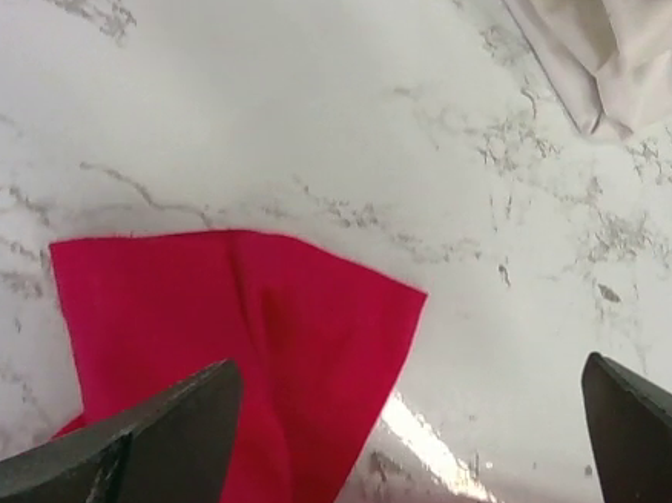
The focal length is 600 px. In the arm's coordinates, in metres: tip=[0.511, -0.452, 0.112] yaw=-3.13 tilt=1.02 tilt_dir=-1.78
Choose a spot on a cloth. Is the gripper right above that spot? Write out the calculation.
Cloth: pixel (316, 330)
Where the gripper would land: (337, 366)
Error right in the image ≈ -0.009 m
Error up in the image ≈ 0.013 m
Image right, in the arm's axes = (cos(yaw), sin(yaw)) = (cos(-3.13), sin(-3.13)) = (-1.000, -0.012)
Image up, in the arm's axes = (-sin(yaw), cos(yaw)) = (0.012, -1.000)
Move = error right · image right + error up · image up = -0.009 · (-1.000, -0.012) + 0.013 · (0.012, -1.000) = (0.009, -0.013) m
Target = tip + move = (0.511, -0.452) + (0.009, -0.013) = (0.520, -0.465) m
Distance to move = √(0.009² + (-0.013)²) = 0.016 m
Lined up (within 0.02 m)? 0.016 < 0.02, so yes
